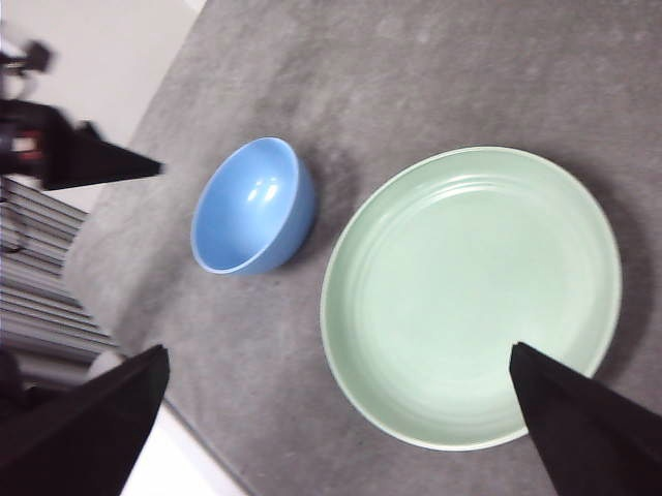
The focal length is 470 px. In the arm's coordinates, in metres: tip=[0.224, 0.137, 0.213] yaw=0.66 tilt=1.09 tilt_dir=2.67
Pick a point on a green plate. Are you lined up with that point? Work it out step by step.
Green plate: pixel (483, 250)
Spot straight below the gripper: (561, 453)
Offset right in the picture ~ -0.018 m
Offset up in the picture ~ 0.128 m
Picture right, in the arm's axes = (cos(yaw), sin(yaw)) = (cos(0.66), sin(0.66)) = (0.790, 0.613)
Picture up, in the arm's axes = (-sin(yaw), cos(yaw)) = (-0.613, 0.790)
Move = offset right * picture right + offset up * picture up = -0.018 * (0.790, 0.613) + 0.128 * (-0.613, 0.790) = (-0.093, 0.090) m
New position = tip + move = (0.224, 0.137) + (-0.093, 0.090) = (0.131, 0.227) m
Length of the move = sqrt((-0.093)**2 + 0.090**2) = 0.129 m
Lined up (within 0.02 m)? 0.129 >= 0.02, so no
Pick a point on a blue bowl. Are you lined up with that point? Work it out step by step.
Blue bowl: pixel (253, 216)
Spot straight below the gripper: (561, 453)
Offset right in the picture ~ -0.241 m
Offset up in the picture ~ 0.242 m
Picture right, in the arm's axes = (cos(yaw), sin(yaw)) = (cos(0.66), sin(0.66)) = (0.790, 0.613)
Picture up, in the arm's axes = (-sin(yaw), cos(yaw)) = (-0.613, 0.790)
Move = offset right * picture right + offset up * picture up = -0.241 * (0.790, 0.613) + 0.242 * (-0.613, 0.790) = (-0.339, 0.043) m
New position = tip + move = (0.224, 0.137) + (-0.339, 0.043) = (-0.115, 0.180) m
Length of the move = sqrt((-0.339)**2 + 0.043**2) = 0.342 m
Lined up (within 0.02 m)? 0.342 >= 0.02, so no
